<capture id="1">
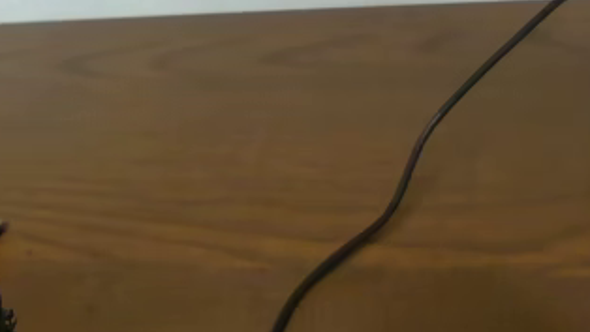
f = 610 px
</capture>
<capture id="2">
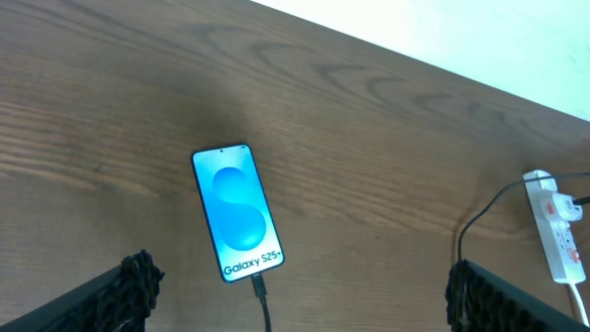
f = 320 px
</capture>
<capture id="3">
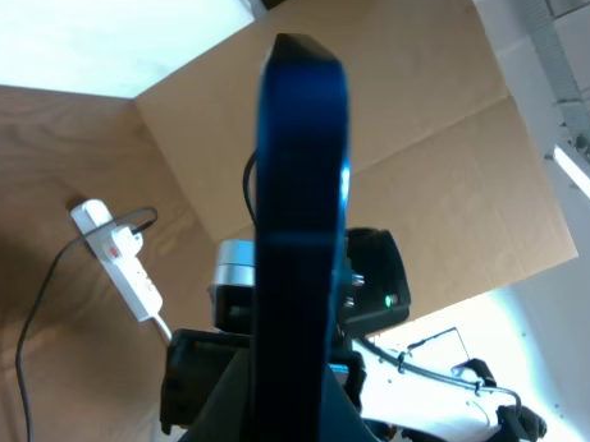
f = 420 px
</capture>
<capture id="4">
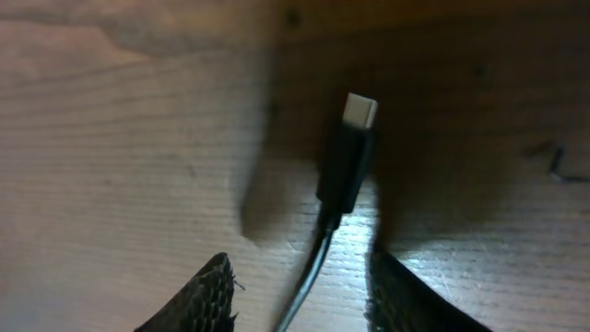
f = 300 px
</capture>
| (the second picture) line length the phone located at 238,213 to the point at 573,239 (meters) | 0.661 |
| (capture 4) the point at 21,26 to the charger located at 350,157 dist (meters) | 0.109 |
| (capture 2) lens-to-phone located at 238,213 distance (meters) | 0.377 |
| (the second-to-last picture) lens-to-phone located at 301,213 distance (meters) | 0.054 |
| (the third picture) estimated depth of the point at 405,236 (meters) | 1.008 |
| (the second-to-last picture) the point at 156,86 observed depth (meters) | 1.002 |
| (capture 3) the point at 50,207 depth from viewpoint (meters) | 0.592 |
